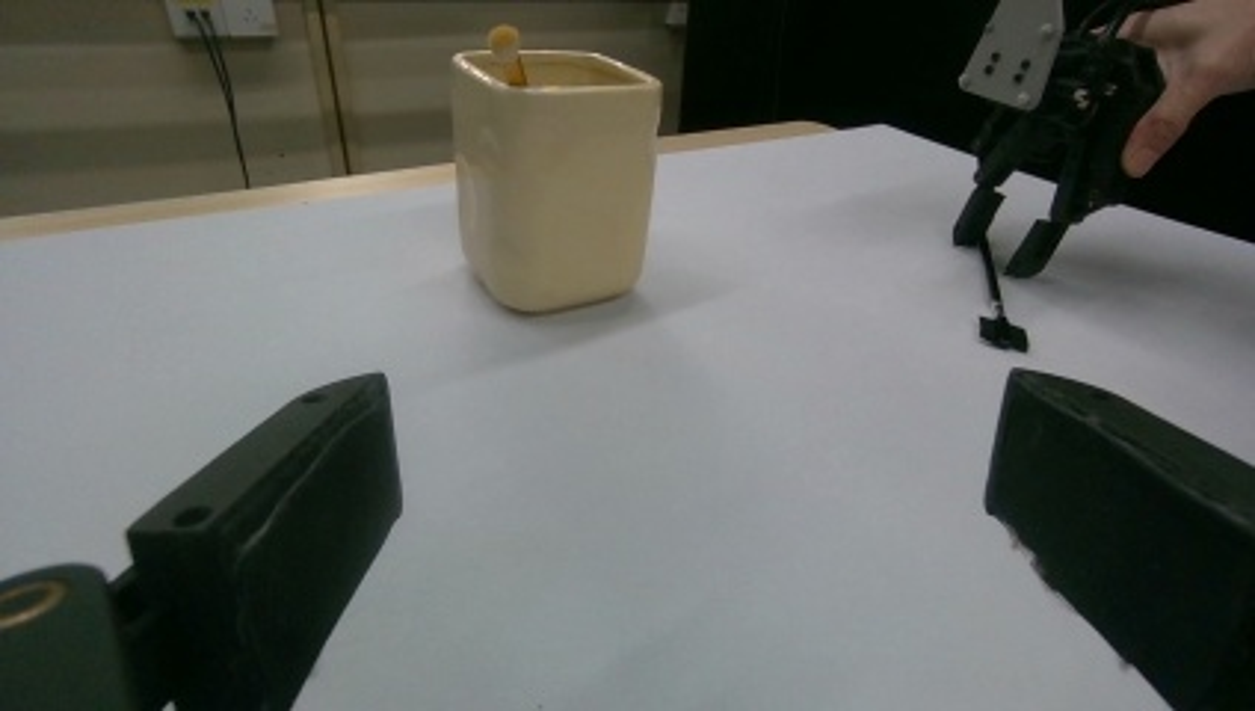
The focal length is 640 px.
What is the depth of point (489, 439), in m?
0.25
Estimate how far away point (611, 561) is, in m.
0.21
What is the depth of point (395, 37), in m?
1.37
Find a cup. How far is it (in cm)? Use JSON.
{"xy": [554, 185], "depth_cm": 28.4}
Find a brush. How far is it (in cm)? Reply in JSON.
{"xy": [1001, 333], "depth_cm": 34.5}
